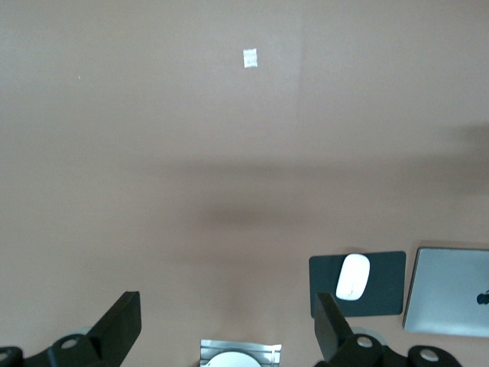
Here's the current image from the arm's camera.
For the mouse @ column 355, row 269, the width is 6 cm.
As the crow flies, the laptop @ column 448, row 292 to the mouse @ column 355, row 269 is 22 cm.
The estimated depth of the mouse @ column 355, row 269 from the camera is 63 cm.
